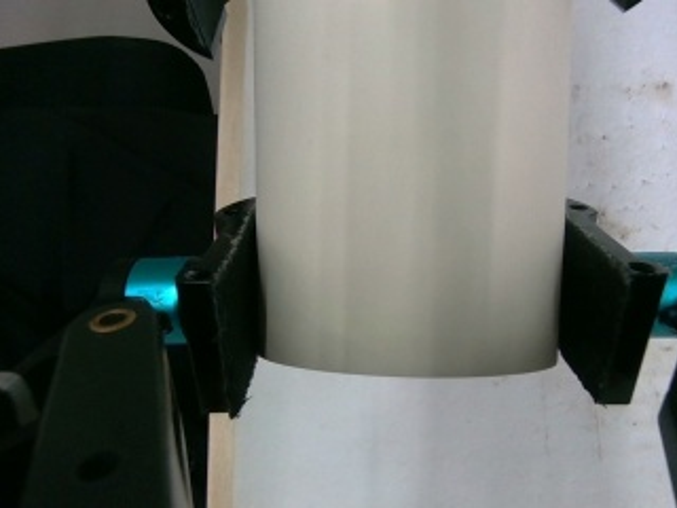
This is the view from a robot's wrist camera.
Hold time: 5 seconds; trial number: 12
depth of the spot at (271,415) relative to the spot at (479,240), how much more
The spot at (271,415) is 139 mm farther back.

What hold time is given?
5 seconds

Along the viewing direction, how far away is the spot at (675,125)?
The camera is 214 mm from the spot at (675,125).

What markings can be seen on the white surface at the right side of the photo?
The white surface has small dark specks and brownish stains.

Need depth of the spot near (407,180) from the camera.
It's roughly 76 mm from the lens.

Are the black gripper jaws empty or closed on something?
The jaws are closed on the sides of a pale, rounded object.

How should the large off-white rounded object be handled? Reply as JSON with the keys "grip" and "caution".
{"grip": "Hold it evenly from both sides", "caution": "Use gentle pressure so it is not crushed or dropped"}

